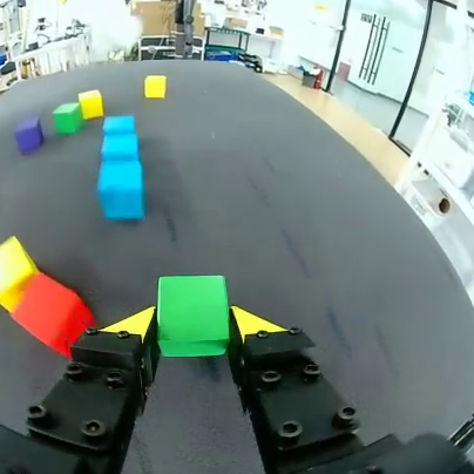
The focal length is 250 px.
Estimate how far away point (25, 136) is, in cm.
22.0
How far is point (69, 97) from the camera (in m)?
0.36
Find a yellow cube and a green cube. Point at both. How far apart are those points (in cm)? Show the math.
Yellow cube: at (8, 269), depth ≈ 10.4 cm
Green cube: at (193, 302), depth ≈ 9.8 cm
Gap across the image ≈ 10.3 cm
Depth gap = 10.4 − 9.8 = 0.6 cm
Distance = √(gap across the image² + depth gap²) = √(10.3² + 0.6²) = 10.3 cm
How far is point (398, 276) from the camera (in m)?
0.16
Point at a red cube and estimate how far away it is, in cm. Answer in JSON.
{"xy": [49, 311], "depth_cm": 9.5}
